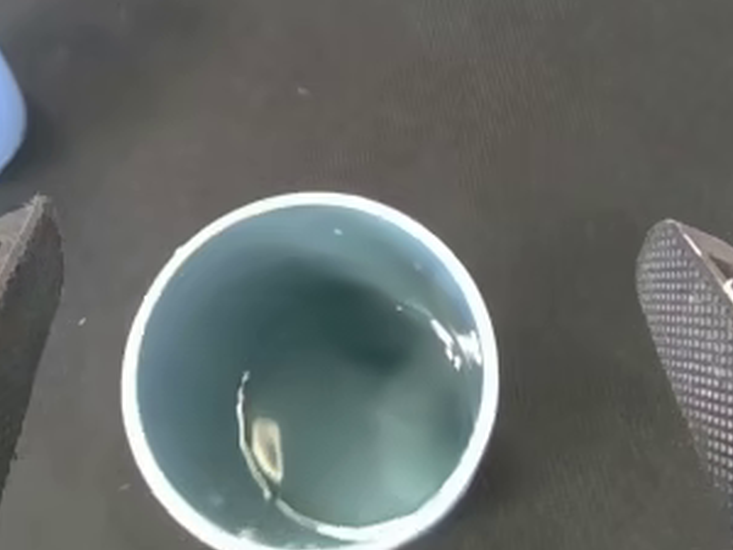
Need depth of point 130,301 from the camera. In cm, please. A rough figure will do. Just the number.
26
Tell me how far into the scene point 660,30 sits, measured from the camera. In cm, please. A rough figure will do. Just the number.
27
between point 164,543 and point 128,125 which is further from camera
point 128,125
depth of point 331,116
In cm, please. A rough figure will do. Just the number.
27
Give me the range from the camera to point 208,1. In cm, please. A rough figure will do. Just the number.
30
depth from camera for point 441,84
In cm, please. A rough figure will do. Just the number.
27
